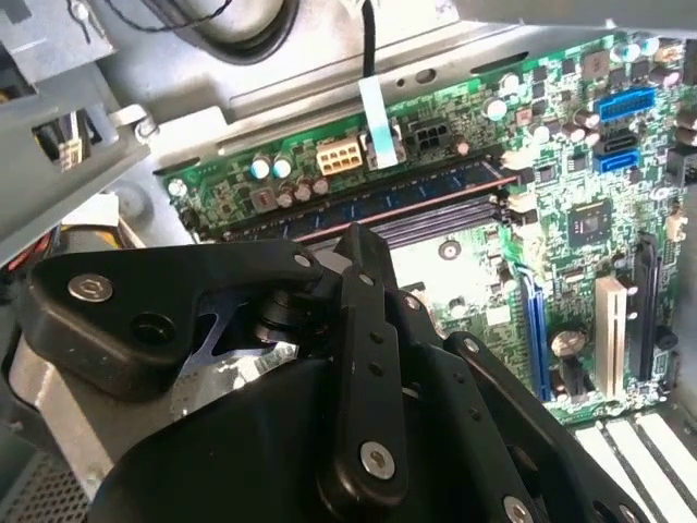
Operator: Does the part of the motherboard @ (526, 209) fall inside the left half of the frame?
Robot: no
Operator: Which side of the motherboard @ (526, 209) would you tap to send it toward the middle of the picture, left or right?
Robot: right
